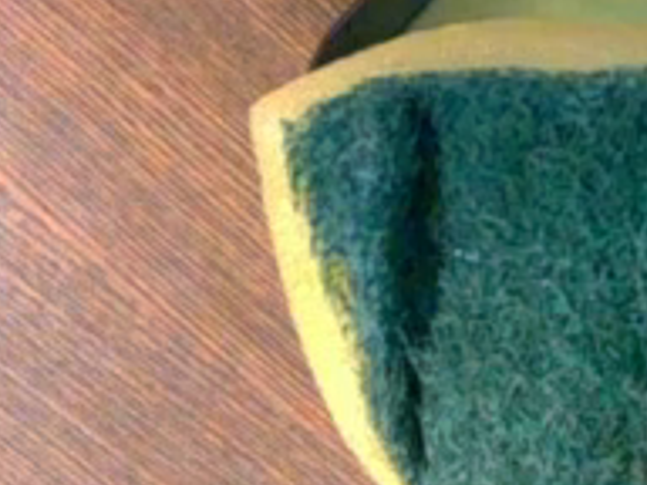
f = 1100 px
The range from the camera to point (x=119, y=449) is 0.29 m.
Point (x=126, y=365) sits 0.29 m from the camera.
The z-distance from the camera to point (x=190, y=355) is 0.29 m.
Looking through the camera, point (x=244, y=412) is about 0.29 m away.
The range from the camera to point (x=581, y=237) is 0.07 m.
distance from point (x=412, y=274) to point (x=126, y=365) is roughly 0.22 m
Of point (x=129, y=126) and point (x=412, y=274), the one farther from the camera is point (x=129, y=126).
